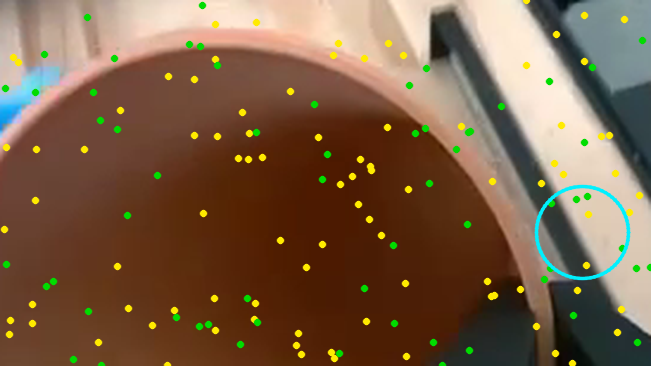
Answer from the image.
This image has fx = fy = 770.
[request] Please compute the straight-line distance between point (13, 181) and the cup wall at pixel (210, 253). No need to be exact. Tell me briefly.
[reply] Close to 4 cm.
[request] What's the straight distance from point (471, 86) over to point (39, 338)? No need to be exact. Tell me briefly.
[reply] Roughly 23 cm.
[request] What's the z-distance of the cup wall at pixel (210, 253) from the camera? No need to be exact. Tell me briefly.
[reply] Approximately 15 cm.
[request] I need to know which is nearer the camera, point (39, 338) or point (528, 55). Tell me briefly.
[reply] Point (39, 338) is closest.
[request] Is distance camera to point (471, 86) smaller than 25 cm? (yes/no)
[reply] no
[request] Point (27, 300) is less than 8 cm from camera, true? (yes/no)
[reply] no
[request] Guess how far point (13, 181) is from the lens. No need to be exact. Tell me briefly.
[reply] I'd estimate 12 cm.
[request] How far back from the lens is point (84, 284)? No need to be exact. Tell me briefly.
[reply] 14 cm from the camera.
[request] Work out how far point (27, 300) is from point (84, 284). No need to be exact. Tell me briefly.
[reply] Looks like 1 cm.
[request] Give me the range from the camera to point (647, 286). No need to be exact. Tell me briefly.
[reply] I'd say 45 cm.
